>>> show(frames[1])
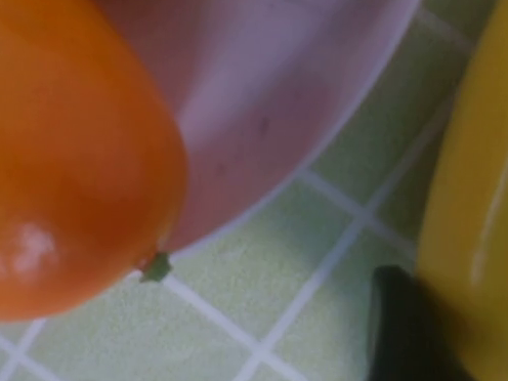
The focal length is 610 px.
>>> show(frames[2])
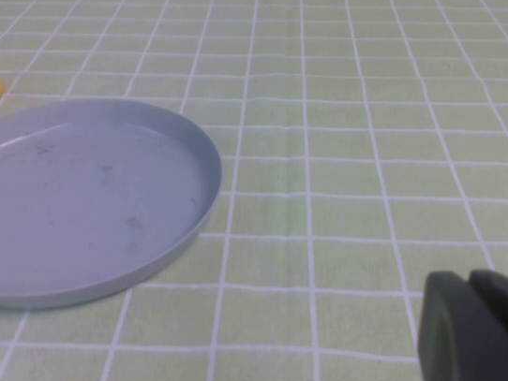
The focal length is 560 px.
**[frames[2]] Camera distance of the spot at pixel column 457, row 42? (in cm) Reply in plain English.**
That's 56.5 cm.

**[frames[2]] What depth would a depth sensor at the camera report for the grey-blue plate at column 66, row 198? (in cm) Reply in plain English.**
36.4 cm, roughly.

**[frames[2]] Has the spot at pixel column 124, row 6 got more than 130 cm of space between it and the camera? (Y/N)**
N

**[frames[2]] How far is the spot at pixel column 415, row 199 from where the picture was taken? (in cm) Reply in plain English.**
Depth: 37.2 cm.

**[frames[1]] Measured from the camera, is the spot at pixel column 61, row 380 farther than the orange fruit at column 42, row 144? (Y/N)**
Y

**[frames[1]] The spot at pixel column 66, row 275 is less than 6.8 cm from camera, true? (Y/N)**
N

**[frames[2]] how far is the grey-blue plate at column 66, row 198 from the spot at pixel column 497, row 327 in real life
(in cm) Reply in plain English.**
Just about 31.7 cm.

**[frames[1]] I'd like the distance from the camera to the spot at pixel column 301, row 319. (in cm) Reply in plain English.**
Approximately 13.9 cm.

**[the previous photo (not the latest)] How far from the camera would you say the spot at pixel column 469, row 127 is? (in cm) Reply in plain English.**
I'd estimate 10.3 cm.

